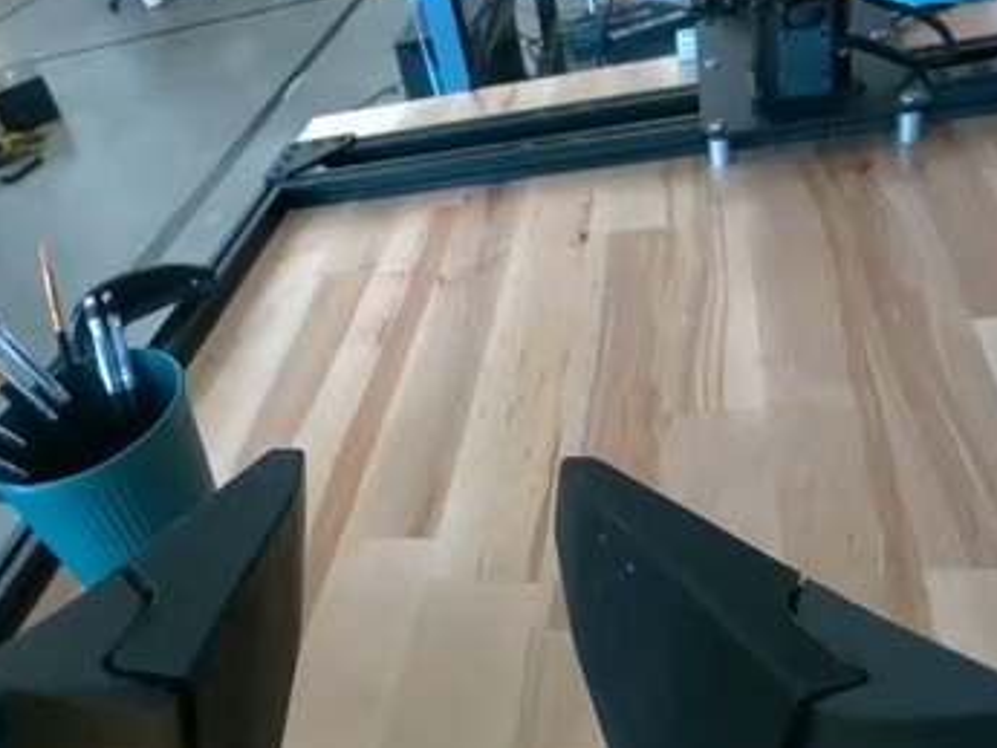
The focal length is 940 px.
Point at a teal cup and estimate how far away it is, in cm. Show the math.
Pixel: (99, 509)
Edge pixels: (38, 537), (190, 408)
Size in pixels = √((190 − 38)² + (537 − 408)²) = 199 px
True size ≈ 7.2 cm
Distance from the camera = focal length × true size / size in pixels = 940 × 7.2 / 199 = 34.0 cm
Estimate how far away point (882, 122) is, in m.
0.559
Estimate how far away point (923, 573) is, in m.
0.320
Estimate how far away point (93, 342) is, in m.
0.386
